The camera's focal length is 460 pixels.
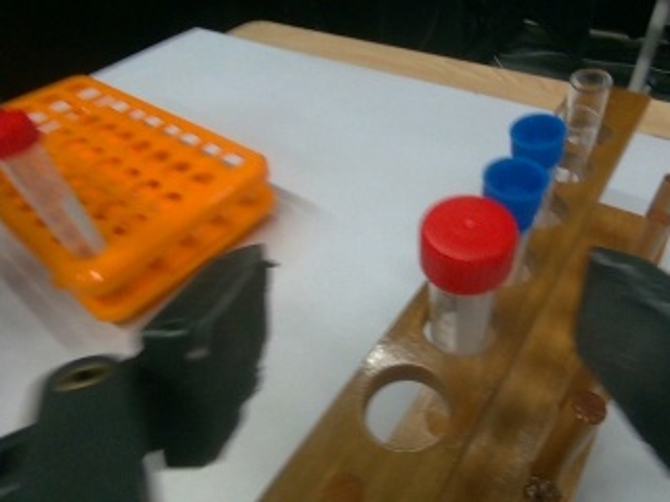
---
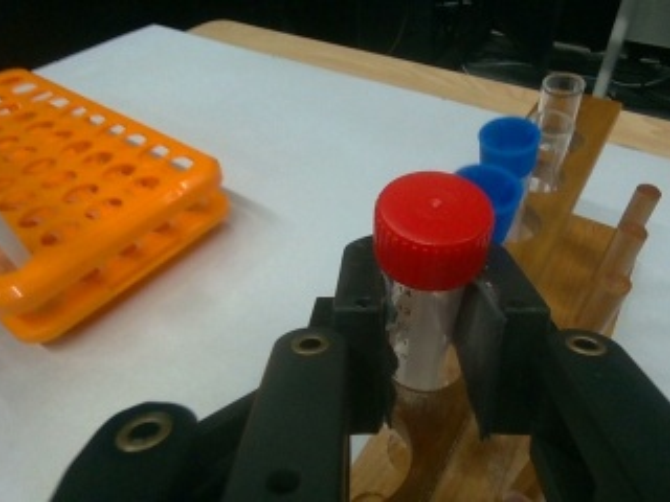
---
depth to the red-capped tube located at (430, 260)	6.4 cm.
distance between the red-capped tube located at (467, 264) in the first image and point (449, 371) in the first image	4.3 cm.
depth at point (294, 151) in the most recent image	34.7 cm.
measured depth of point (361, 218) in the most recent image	28.5 cm.
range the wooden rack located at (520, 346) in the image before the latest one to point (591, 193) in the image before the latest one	7.3 cm.
